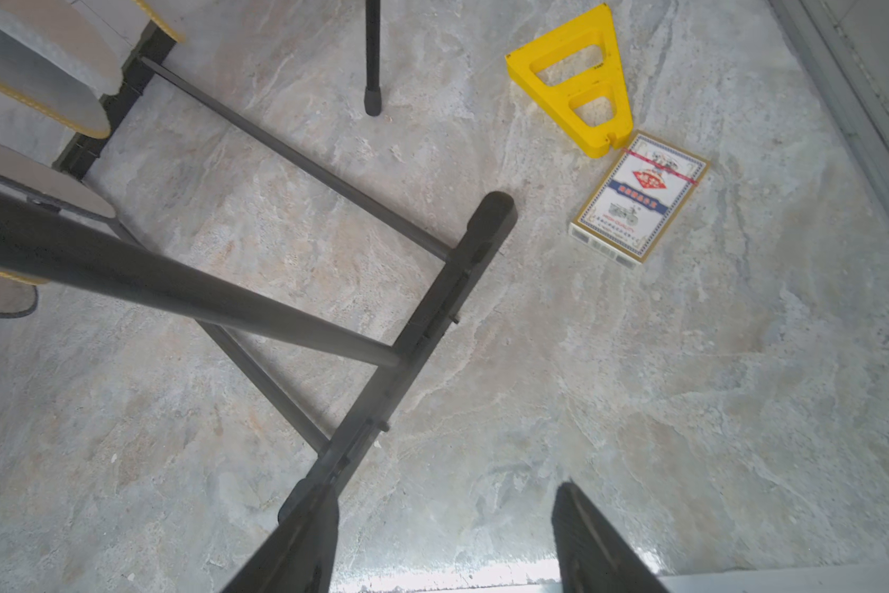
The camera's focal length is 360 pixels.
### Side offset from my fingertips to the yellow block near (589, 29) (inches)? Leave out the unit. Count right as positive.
+5.1

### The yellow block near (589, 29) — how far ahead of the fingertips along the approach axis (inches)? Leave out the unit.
12.7

